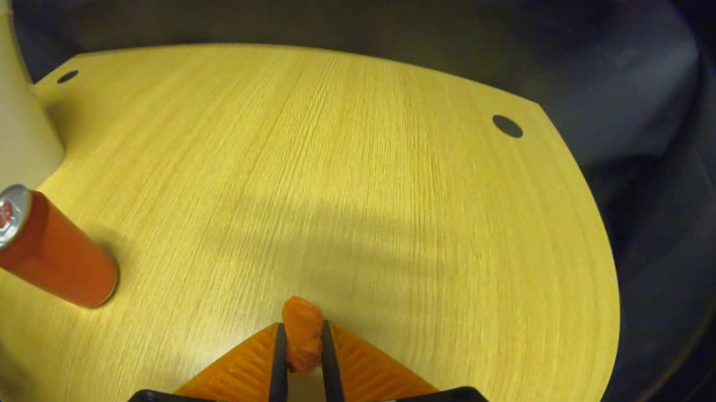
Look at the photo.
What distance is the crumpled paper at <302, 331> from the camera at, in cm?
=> 13.0
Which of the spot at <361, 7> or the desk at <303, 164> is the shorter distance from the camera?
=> desk at <303, 164>
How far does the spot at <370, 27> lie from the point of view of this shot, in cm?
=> 38.5
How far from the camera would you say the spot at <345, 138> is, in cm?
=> 30.0
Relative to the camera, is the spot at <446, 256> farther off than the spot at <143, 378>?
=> yes
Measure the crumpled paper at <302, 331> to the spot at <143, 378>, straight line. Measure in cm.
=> 12.5
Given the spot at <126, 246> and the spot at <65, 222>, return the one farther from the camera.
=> spot at <126, 246>
